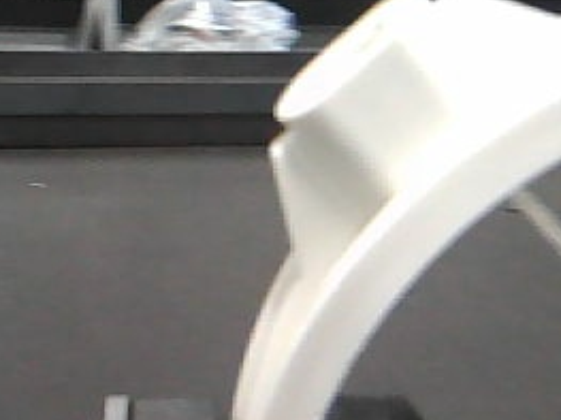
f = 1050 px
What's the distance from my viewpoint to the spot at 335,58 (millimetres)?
The camera is 106 mm from the spot at 335,58.
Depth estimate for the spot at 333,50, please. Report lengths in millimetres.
It's roughly 108 mm from the lens.
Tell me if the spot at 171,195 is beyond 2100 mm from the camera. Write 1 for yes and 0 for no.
0
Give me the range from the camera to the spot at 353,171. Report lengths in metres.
0.10 m, roughly.
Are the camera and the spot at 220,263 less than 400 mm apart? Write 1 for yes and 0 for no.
0
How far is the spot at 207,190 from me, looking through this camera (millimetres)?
Somewhere near 1072 mm.
